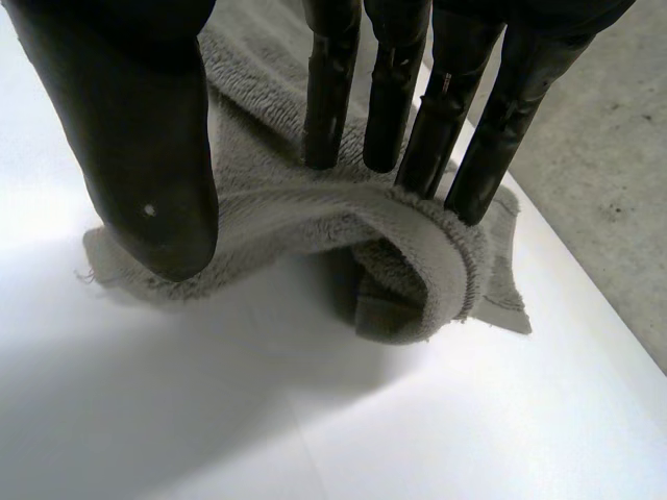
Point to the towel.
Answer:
(416, 271)

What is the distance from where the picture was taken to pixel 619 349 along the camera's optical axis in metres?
0.49

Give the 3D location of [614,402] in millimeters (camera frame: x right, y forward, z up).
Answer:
(298, 426, -164)

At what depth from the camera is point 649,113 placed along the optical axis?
505 mm

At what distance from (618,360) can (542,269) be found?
0.13 meters

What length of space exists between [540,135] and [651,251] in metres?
0.21

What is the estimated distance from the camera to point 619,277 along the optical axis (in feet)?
1.75

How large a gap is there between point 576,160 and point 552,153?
0.111ft

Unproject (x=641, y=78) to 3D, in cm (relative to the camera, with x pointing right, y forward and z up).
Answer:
(39.0, 50.9, 21.1)

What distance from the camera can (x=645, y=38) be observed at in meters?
0.51

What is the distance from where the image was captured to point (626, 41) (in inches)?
20.44

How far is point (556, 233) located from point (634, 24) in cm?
27.8

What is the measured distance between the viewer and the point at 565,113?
56.9 centimetres

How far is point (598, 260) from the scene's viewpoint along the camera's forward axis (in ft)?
1.80

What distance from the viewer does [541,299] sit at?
1.530 feet
